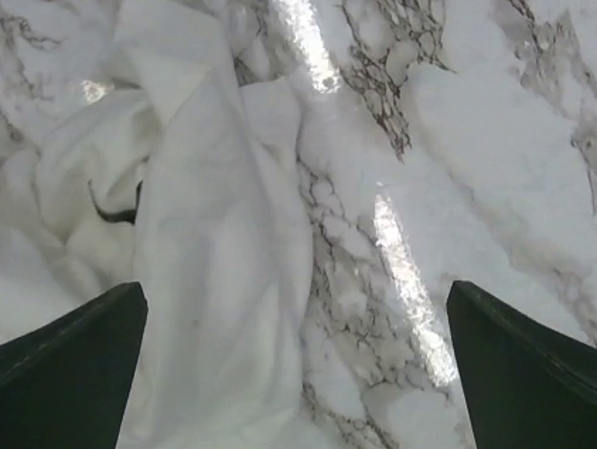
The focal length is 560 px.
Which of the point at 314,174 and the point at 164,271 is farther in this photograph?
the point at 314,174

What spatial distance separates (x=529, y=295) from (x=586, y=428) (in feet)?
0.91

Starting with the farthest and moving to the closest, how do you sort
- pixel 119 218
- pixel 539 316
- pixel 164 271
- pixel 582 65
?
1. pixel 539 316
2. pixel 582 65
3. pixel 119 218
4. pixel 164 271

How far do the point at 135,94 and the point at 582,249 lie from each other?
0.873 ft

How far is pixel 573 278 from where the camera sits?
12.97 inches

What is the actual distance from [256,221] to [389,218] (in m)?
0.11

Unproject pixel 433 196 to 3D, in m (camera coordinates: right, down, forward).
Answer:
(0.079, -0.017, 0.324)

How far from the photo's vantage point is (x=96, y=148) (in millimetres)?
254

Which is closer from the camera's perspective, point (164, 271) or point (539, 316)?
point (164, 271)

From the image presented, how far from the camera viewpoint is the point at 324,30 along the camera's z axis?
31.1 centimetres

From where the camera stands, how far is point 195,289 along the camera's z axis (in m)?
0.23

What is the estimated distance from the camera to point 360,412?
34.7 cm

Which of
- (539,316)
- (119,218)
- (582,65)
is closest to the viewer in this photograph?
(119,218)

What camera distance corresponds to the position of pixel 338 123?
0.32 m

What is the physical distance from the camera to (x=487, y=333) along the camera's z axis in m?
0.12

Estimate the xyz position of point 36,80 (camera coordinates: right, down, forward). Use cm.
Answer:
(-15.1, -8.3, 32.1)

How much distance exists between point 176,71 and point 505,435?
19.2 cm

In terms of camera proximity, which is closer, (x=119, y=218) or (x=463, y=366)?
(x=463, y=366)

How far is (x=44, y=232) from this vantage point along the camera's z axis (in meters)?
0.28

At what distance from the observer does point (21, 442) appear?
90 millimetres

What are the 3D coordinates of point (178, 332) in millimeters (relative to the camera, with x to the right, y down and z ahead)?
(-49, 44, 231)

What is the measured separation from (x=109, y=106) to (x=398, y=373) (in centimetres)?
22.5

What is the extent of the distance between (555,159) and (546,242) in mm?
50
